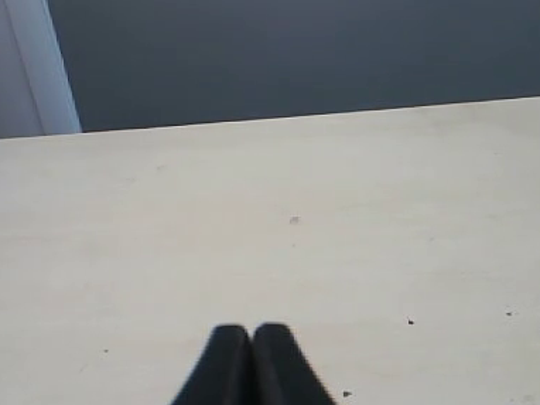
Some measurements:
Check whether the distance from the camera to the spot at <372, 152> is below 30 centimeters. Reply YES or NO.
NO.

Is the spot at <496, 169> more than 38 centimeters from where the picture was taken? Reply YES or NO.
YES.

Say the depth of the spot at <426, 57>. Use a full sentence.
From where the picture was taken, the spot at <426, 57> is about 96.8 centimeters away.

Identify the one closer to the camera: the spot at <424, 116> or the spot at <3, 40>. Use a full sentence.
Of the two, the spot at <424, 116> and the spot at <3, 40>, the one nearest the camera is the spot at <424, 116>.

